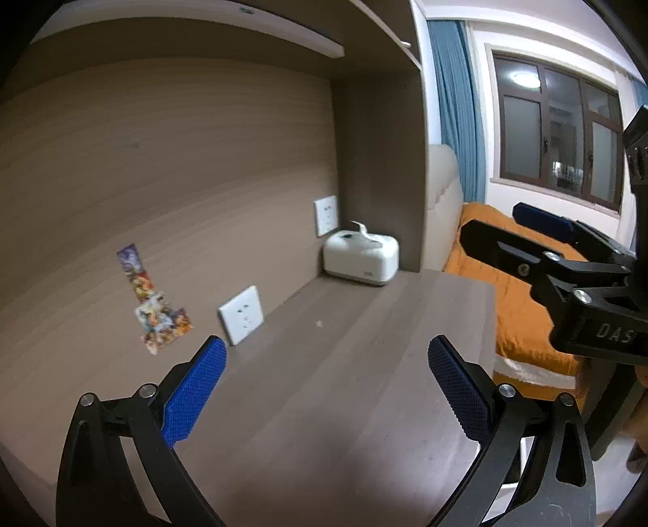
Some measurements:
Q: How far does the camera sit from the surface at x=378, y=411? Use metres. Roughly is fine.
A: 0.29 metres
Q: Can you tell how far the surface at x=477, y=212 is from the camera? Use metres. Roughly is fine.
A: 1.67 metres
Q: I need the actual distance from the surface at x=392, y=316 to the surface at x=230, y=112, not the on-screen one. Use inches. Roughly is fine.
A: 18 inches
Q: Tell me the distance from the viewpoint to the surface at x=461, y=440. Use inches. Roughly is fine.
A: 9 inches
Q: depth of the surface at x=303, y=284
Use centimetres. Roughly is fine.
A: 59 centimetres
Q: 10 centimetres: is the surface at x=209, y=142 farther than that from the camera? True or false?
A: True
